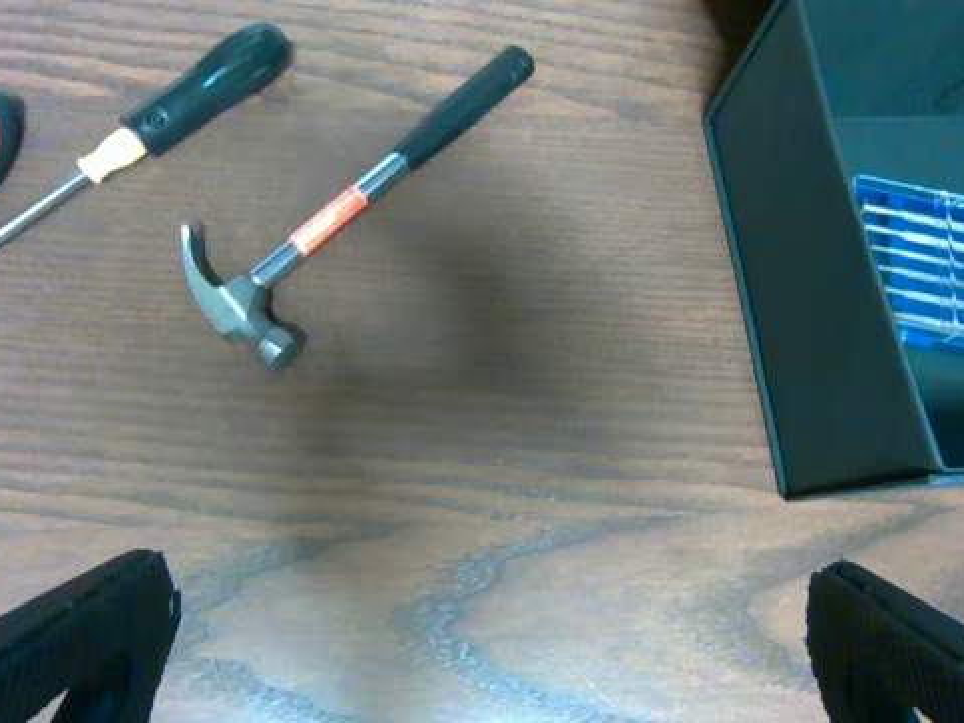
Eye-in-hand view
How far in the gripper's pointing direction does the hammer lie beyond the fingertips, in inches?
Approx. 6.2 inches.
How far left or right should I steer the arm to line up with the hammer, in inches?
3.8 inches left.
